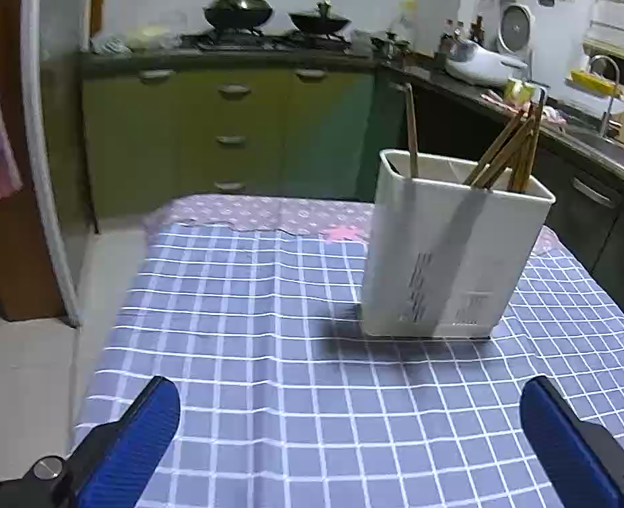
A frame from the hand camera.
Query: For my depth test, please say which of the spot at column 575, row 4 and the spot at column 385, row 496 is the farther object.
Result: the spot at column 575, row 4
Query: Estimate the distance that separates the spot at column 250, row 100 and the spot at column 581, row 478. Answer in cm.
Result: 177.1 centimeters
Query: For the spot at column 612, row 505 and the spot at column 169, row 157, whose distance to the camera is larger?
Result: the spot at column 169, row 157
Query: Compute the depth of the spot at column 147, row 399 in camera coordinates. Answer in cm.
Result: 9.8 centimeters
Query: What's the depth of the spot at column 250, row 100 in this frame, in cm?
Result: 166.1 centimeters
Query: How far does the spot at column 581, row 478 lie from the point of view of this shot, in cm?
Result: 6.5 centimeters
